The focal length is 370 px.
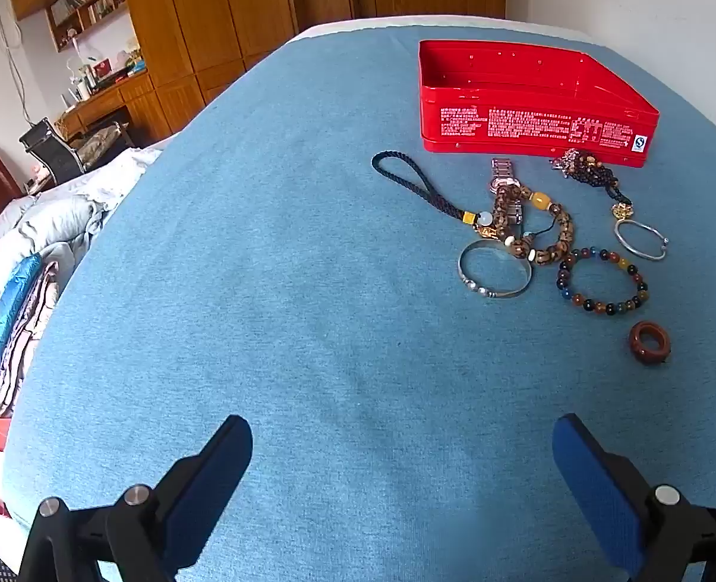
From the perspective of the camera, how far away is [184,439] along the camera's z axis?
0.583ft

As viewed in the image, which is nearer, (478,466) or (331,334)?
(478,466)

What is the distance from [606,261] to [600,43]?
44.02 inches

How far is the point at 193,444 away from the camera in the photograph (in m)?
0.175

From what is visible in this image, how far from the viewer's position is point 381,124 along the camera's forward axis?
37.5 centimetres

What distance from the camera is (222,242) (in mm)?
282

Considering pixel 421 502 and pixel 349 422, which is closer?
pixel 421 502

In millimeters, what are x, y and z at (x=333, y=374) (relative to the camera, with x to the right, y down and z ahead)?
(-14, 44, 190)

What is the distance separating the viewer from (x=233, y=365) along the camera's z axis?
0.204 metres

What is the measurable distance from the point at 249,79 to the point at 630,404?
77.4 centimetres

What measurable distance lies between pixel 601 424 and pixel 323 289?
0.179 m

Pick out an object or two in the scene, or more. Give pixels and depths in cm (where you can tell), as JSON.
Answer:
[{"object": "watch", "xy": [505, 173], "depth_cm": 28.1}, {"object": "dark cord", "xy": [548, 228]}, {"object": "blue-covered table", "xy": [283, 315], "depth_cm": 22.1}, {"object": "multicolour bead bracelet", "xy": [603, 281]}, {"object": "open red tin", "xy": [538, 128], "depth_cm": 28.1}, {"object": "brown ring", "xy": [649, 340]}]

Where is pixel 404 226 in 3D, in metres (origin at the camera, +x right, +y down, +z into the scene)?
(0.033, -0.046, 0.257)

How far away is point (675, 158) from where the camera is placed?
0.293 meters

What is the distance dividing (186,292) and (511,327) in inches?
8.85

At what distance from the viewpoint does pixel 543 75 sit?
0.411m

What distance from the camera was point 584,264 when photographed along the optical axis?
0.212 m

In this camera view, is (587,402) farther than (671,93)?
No
